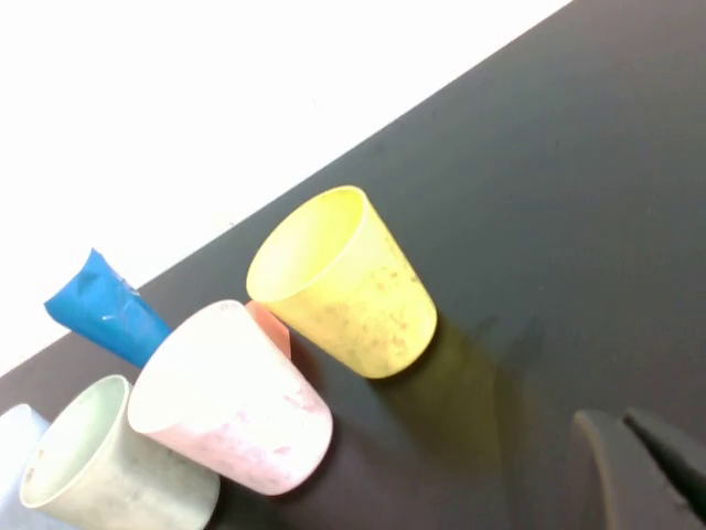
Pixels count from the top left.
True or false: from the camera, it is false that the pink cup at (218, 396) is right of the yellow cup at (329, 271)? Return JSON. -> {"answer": "true"}
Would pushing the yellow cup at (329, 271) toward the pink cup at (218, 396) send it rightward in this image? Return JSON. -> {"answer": "no"}
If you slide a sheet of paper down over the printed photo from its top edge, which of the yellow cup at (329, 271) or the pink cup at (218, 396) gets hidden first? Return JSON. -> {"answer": "the yellow cup"}
